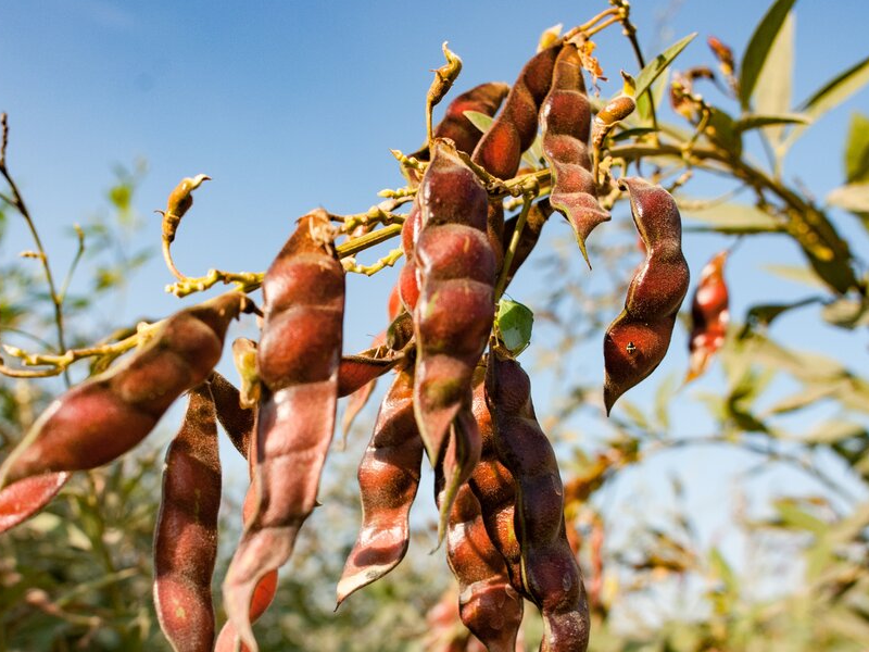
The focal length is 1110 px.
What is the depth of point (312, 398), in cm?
17.3
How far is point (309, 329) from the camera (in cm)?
17.5
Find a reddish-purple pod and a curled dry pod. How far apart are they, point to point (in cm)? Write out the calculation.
Reddish-purple pod: at (451, 295), depth ≈ 17.1 cm
Curled dry pod: at (278, 460), depth ≈ 17.0 cm
Offset across the image ≈ 3.7 cm
Depth offset = 17.1 - 17.0 = 0.1 cm
Distance = √(offset across the image² + depth offset²) = √(3.7² + 0.1²) = 3.7 cm
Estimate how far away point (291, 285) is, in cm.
17.9
